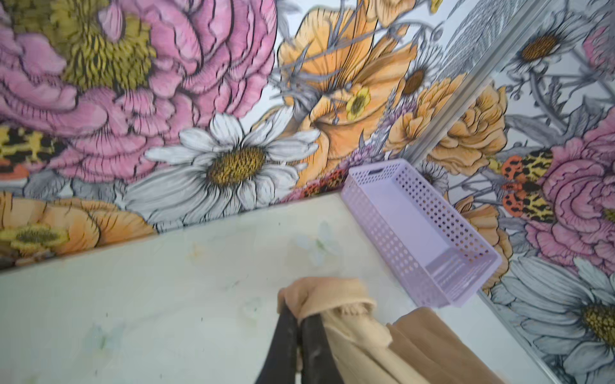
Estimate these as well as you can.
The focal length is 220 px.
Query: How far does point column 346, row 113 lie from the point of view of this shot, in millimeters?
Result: 424 mm.
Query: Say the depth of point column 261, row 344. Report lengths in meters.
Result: 0.335 m.
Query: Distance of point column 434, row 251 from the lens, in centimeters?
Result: 57.5 cm.
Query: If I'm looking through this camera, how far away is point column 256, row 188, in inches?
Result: 17.9 in.
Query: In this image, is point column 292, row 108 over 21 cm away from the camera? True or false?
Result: True.
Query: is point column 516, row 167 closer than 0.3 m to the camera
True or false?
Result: False.
